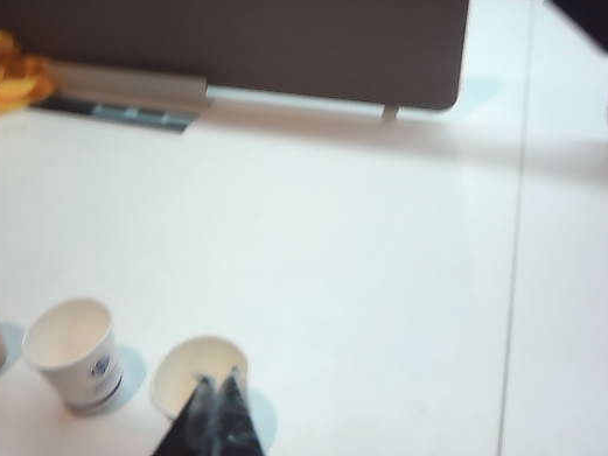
Along whichever side is longest, how long is the white cup near x=70, y=344? About 9.5 cm.
How far back from the lens is the white cup near x=70, y=344? The depth is 46.2 cm.
